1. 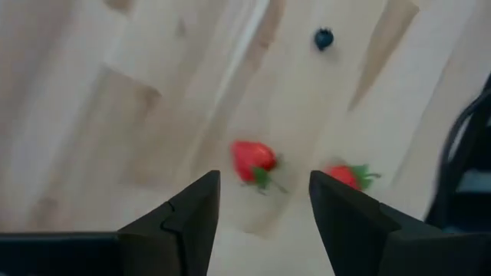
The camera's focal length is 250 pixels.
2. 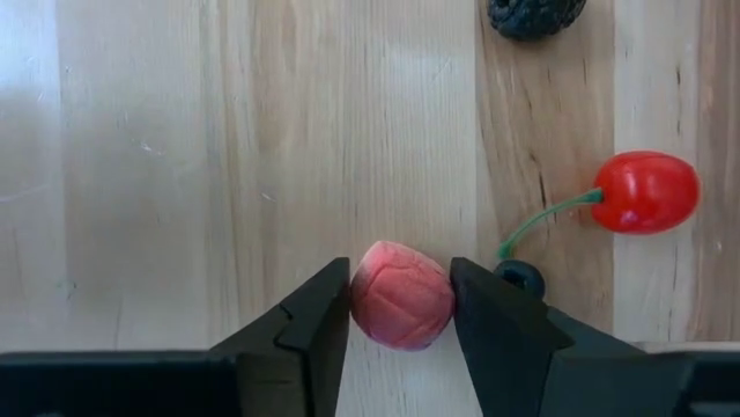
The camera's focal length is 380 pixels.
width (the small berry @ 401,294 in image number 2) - 2.7 cm
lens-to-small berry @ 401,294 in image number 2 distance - 9.6 cm
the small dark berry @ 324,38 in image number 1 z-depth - 21.5 cm
